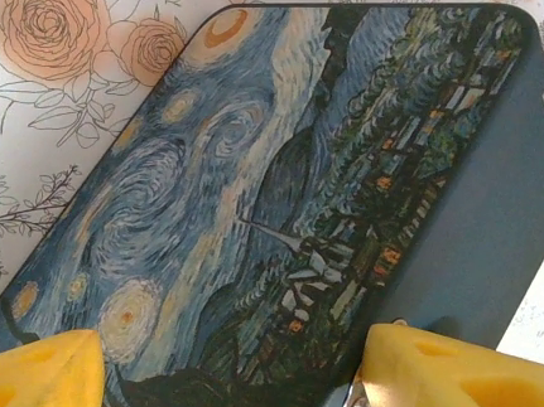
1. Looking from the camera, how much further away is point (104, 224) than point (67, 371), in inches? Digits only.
3.2
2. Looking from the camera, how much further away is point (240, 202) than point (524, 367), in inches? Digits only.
2.0
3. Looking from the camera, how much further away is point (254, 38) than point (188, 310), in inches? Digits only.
1.8
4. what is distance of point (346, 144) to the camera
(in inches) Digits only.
4.7
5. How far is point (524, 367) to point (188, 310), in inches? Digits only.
2.8
